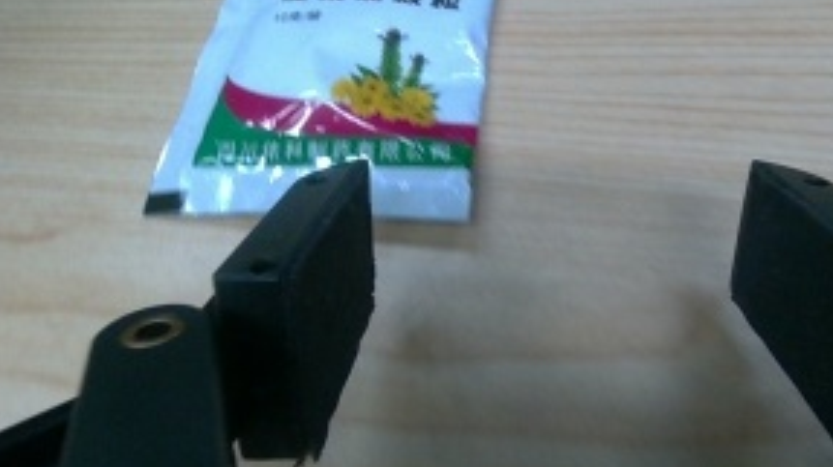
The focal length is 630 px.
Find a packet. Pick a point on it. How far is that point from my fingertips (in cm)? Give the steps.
Where the fingertips would meet: at (542, 216), depth ≈ 11.2 cm
Packet: at (341, 71), depth ≈ 14.2 cm
Ahead = object depth − fingertip depth = 14.2 − 11.2 = 3.0 cm
Right of the fingertips ≈ -4.3 cm
Down from the fingertips ≈ -3.1 cm
Distance = √(ahead² + right² + down²) = √(3.0² + (-4.3)² + (-3.1)²) = 6.1 cm
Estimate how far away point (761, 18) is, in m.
0.15
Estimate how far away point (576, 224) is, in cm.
12.3
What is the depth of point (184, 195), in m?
0.13
